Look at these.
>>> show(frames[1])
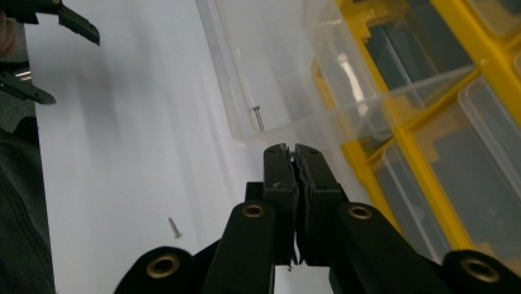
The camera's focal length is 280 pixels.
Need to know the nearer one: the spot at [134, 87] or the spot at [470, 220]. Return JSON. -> {"result": "spot at [470, 220]"}
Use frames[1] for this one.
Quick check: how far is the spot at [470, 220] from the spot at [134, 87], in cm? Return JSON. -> {"result_cm": 39.3}
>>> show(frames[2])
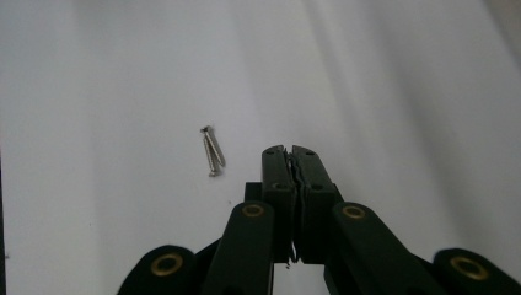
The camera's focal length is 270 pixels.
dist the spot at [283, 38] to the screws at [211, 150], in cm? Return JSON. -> {"result_cm": 8.5}
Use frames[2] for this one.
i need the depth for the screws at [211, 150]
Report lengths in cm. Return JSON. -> {"result_cm": 15.8}
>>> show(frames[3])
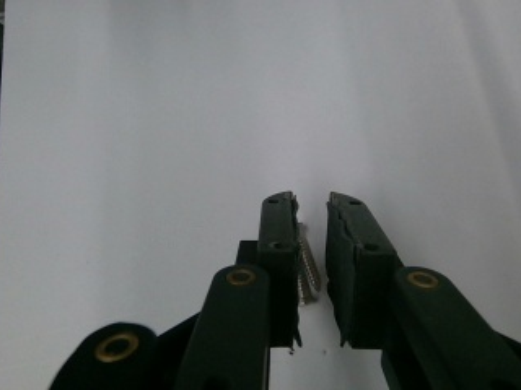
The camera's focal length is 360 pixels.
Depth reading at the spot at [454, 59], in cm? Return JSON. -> {"result_cm": 13.6}
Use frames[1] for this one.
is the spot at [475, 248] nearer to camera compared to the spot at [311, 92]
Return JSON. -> {"result": true}
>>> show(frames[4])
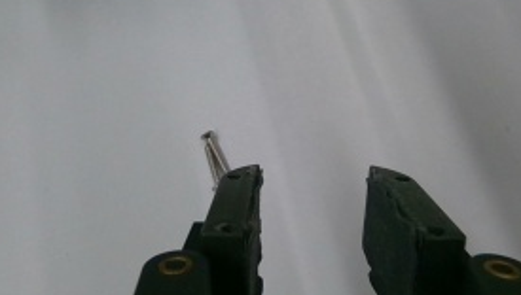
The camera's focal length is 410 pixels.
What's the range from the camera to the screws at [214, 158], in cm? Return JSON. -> {"result_cm": 20.0}
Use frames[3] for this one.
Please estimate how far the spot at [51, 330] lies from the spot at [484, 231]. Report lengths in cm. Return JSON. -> {"result_cm": 16.7}
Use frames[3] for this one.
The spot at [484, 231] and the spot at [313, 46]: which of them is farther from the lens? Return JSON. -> {"result": "spot at [313, 46]"}
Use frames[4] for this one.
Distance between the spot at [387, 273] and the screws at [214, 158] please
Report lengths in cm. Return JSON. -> {"result_cm": 12.9}
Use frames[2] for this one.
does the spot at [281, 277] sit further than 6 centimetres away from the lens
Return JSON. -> {"result": true}
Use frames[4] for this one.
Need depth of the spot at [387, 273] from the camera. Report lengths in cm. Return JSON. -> {"result_cm": 8.2}
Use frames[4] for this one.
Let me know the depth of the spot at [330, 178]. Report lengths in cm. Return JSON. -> {"result_cm": 18.8}
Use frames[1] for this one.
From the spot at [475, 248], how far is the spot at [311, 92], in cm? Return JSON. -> {"result_cm": 24.4}
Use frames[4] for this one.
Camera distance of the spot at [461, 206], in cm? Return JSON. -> {"result_cm": 17.4}
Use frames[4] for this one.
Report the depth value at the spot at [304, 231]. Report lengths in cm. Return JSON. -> {"result_cm": 18.1}
